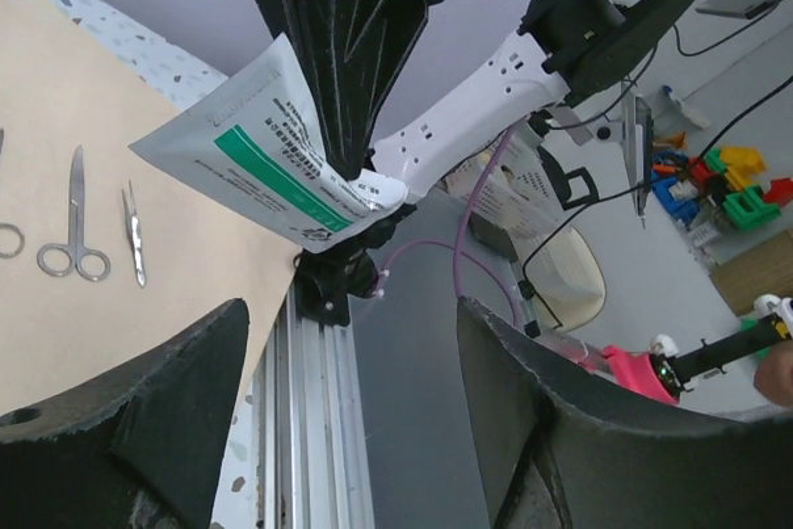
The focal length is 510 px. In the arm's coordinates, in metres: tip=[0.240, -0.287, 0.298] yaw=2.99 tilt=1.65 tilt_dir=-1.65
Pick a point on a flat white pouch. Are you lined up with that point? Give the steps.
Flat white pouch: at (268, 162)
Where the gripper would land, going straight down: below the image
Offset right in the image: about -0.040 m
Offset up in the image: about 0.021 m
Image right, in the arm's axes = (cos(yaw), sin(yaw)) = (cos(2.99), sin(2.99)) = (-0.989, 0.151)
Image up, in the arm's axes = (-sin(yaw), cos(yaw)) = (-0.151, -0.989)
Move = offset right * image right + offset up * image up = -0.040 * (-0.989, 0.151) + 0.021 * (-0.151, -0.989) = (0.036, -0.027) m
Goal = tip + move = (0.240, -0.287) + (0.036, -0.027) = (0.276, -0.314) m
Length of the move = sqrt(0.036^2 + (-0.027)^2) = 0.045 m
Lined up (within 0.02 m)? 0.045 >= 0.02, so no
